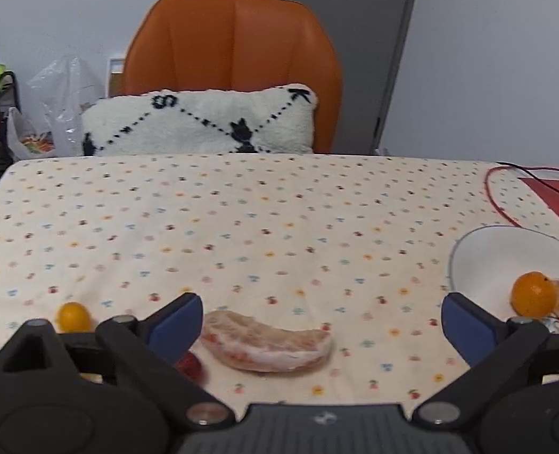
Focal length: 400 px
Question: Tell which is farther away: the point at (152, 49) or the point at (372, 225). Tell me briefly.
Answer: That's the point at (152, 49).

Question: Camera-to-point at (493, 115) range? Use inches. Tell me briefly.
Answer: Depth: 47.0 in.

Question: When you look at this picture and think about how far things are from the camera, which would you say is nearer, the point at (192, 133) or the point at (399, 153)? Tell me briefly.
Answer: The point at (192, 133), by the look of it.

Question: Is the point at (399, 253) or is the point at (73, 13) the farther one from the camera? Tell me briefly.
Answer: The point at (73, 13) is further.

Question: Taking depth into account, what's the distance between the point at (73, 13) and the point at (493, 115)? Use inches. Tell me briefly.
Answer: It's about 70.0 in.

